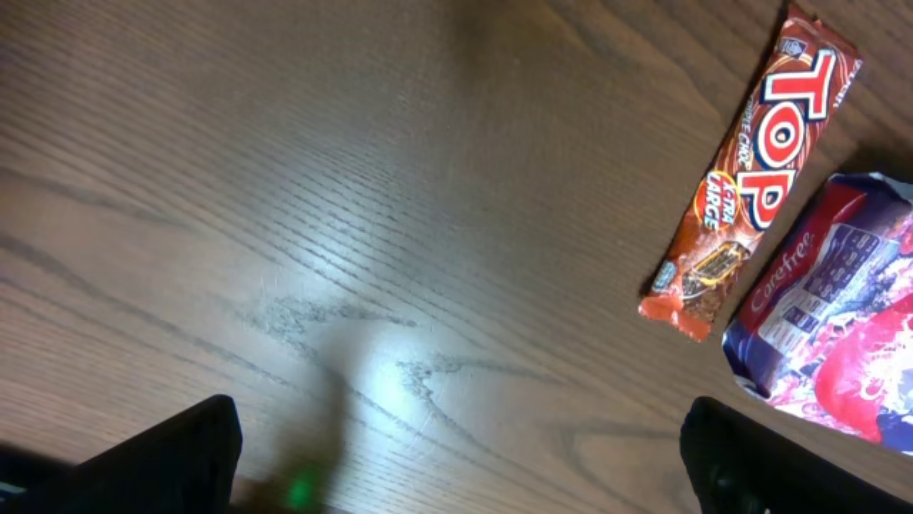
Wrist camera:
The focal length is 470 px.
Question: The brown TOP bar at column 752, row 176: how far above or below the gripper axis, as the wrist camera sees it? [millimetres] Format: JSON Positive means down.
Answer: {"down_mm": -2}

Question: Tell the distance of the fingers tips to the purple packet at column 842, row 314. [millimetres] Format: JSON
Answer: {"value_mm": 239}

Question: Lateral shift needed to align the end effector with the brown TOP bar at column 752, row 176? [millimetres] Format: JSON Count right as positive.
Answer: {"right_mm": 159}

Question: Approach-axis distance from fingertips to the brown TOP bar at column 752, row 176, please. [millimetres] Format: JSON
Answer: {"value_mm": 173}

